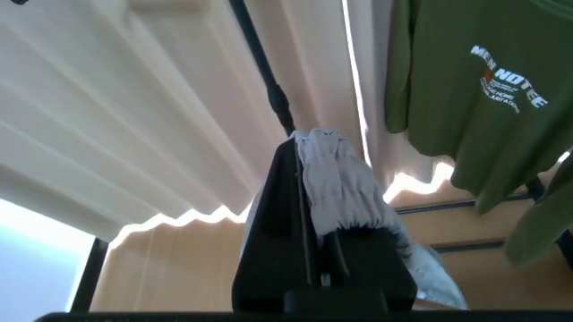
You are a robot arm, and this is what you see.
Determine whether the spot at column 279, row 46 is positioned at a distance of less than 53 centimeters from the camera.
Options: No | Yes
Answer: No
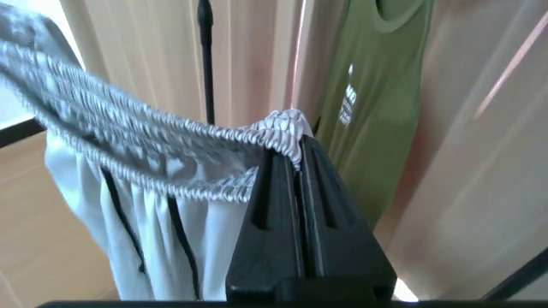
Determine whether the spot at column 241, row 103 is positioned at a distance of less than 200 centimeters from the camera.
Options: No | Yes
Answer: Yes
